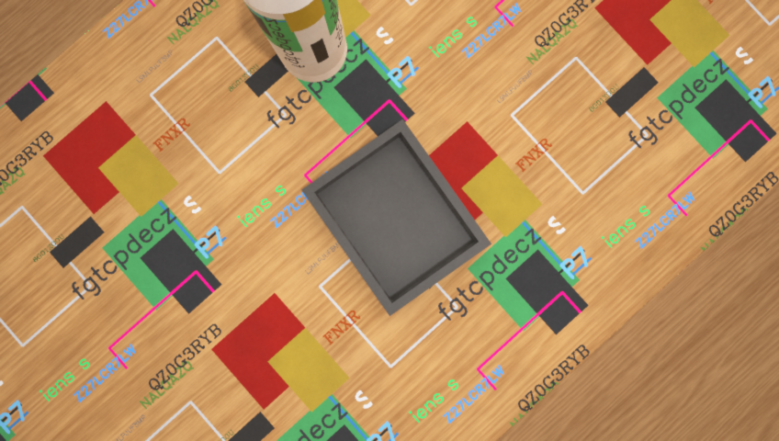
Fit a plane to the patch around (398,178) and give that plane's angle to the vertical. 90°
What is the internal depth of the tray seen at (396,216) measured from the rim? 1.8 cm
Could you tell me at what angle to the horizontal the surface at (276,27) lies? 90°
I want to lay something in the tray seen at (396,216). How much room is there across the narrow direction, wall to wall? 10.0 cm
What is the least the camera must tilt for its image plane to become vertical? 88°
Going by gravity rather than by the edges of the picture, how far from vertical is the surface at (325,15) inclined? 0°
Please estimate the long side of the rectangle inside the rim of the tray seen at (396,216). 12.8 cm
